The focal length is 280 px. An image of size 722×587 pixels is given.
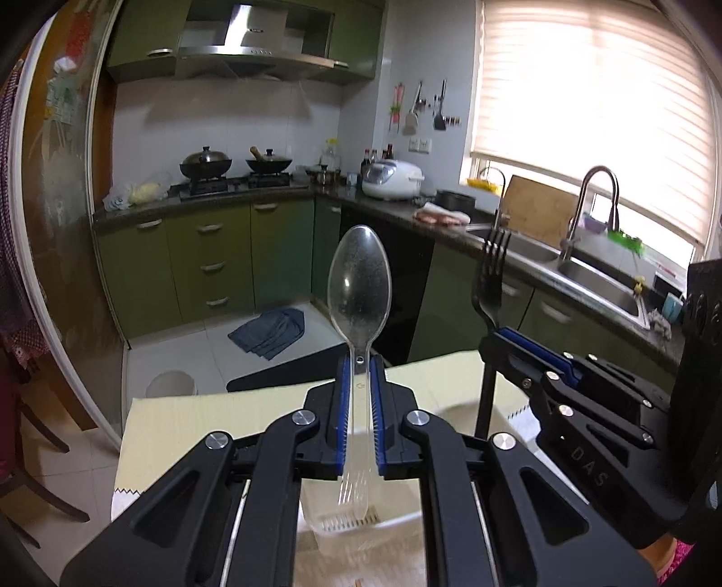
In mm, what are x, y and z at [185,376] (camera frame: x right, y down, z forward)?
(-709, 328, 945)

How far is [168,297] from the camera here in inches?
49.97

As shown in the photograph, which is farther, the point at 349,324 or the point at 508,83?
the point at 508,83

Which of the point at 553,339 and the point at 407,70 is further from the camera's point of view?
the point at 407,70

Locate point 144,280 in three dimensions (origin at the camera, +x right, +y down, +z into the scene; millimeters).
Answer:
(-1122, -84, 1138)

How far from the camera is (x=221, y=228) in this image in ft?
4.272

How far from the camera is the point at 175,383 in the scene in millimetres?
936

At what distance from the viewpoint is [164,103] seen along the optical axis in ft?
3.631

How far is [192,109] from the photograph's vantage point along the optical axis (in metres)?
1.246

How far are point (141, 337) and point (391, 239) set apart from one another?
1.498 meters

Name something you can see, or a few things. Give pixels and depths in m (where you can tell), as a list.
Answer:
- pale yellow cloth (203, 419): 0.294 m
- grey cloth (271, 331): 1.599 m
- white bin (171, 384): 0.929 m
- clear plastic container (361, 528)
- fork (490, 280)
- clear plastic spoon (359, 280)

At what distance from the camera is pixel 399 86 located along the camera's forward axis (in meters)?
1.468

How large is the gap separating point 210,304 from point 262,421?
53.94 inches

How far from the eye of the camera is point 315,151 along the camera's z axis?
1.934 metres

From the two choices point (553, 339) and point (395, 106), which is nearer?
point (553, 339)

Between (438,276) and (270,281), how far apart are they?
1.068 meters

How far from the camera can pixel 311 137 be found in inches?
73.08

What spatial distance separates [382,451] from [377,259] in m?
0.079
